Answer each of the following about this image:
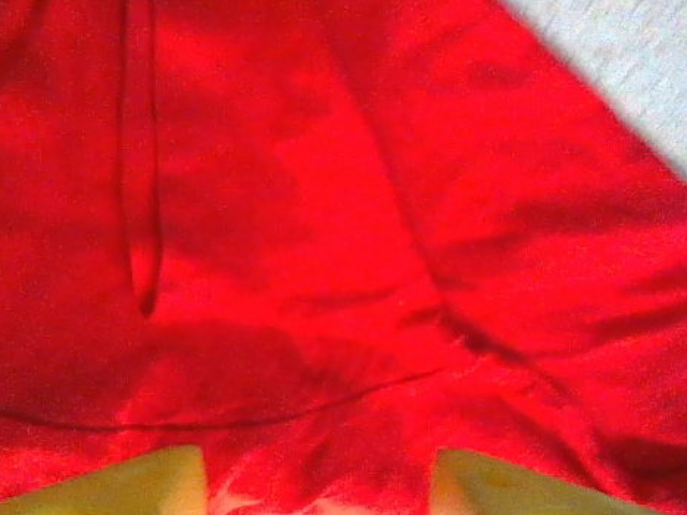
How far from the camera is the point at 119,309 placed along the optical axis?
166 mm

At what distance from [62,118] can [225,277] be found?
65 mm

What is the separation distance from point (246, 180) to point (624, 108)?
199mm

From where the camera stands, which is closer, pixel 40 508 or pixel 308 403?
pixel 40 508

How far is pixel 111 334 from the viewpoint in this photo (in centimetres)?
16.5

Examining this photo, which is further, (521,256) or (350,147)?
(521,256)

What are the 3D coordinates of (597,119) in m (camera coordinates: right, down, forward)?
(0.112, -0.061, 0.260)

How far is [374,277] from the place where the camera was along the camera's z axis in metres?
0.207

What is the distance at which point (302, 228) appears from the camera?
0.630 ft

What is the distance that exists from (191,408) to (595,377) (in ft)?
0.725

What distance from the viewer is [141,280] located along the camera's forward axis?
6.49 inches

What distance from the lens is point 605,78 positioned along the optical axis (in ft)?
0.886

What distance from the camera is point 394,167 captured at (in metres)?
0.204

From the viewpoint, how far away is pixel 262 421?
0.181 m

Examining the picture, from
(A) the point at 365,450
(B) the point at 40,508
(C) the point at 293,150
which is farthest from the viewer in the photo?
(A) the point at 365,450

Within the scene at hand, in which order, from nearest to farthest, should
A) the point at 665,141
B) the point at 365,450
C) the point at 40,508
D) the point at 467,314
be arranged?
the point at 40,508 < the point at 365,450 < the point at 467,314 < the point at 665,141

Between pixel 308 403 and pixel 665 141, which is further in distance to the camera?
pixel 665 141

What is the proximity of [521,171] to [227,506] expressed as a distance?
0.561 feet

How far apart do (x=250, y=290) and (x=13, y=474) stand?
0.084 m

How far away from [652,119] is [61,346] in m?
0.288

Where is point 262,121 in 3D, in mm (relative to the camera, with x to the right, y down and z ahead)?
(-25, -42, 178)

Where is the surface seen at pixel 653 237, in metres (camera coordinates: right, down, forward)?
(0.150, -0.009, 0.286)

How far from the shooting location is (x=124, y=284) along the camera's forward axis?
0.165 m
